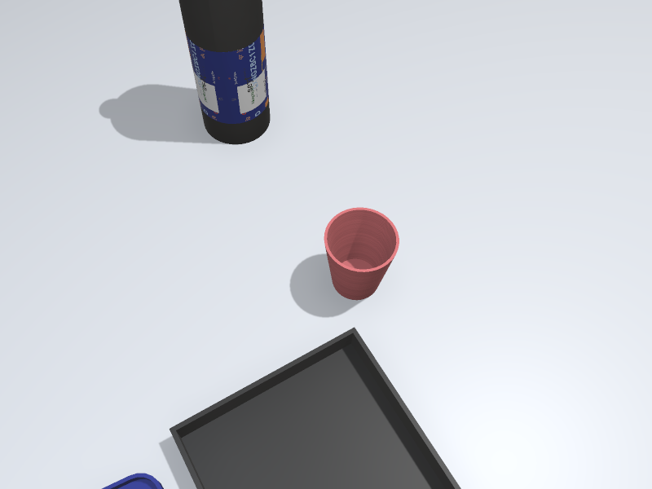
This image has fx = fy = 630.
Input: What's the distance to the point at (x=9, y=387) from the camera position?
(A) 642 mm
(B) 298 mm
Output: A
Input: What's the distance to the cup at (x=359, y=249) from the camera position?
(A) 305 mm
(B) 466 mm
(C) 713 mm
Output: C
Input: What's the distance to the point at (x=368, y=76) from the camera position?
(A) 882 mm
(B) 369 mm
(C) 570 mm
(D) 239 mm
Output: A
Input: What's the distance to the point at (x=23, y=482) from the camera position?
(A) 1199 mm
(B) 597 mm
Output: B
